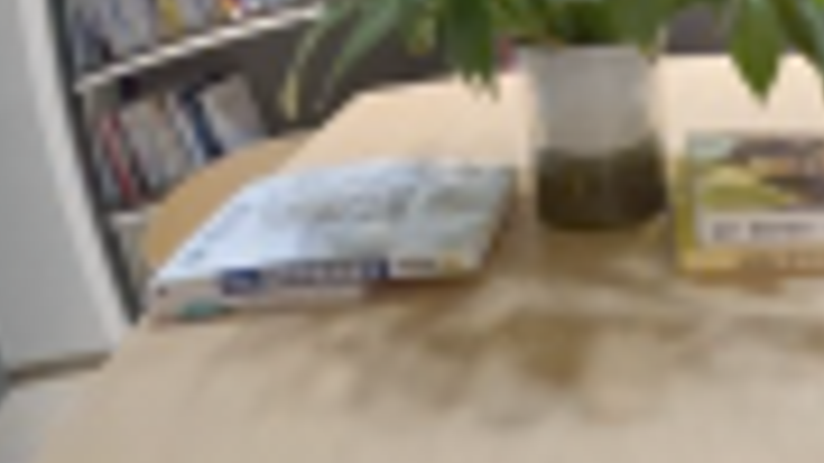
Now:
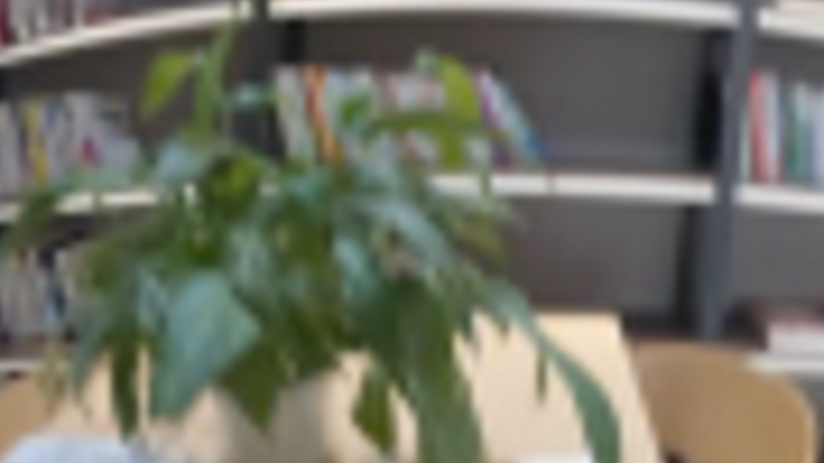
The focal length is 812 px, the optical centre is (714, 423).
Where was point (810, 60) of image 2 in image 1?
out of view
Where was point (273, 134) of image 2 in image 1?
out of view
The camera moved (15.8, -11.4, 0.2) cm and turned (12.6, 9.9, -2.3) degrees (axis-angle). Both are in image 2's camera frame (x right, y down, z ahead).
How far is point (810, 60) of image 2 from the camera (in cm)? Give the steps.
Same point in image 1: out of view, so can't triangulate
Estimated depth ≈ 196.2 cm
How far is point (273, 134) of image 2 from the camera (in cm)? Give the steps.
Same point in image 1: out of view, so can't triangulate
Estimated depth ≈ 161.0 cm
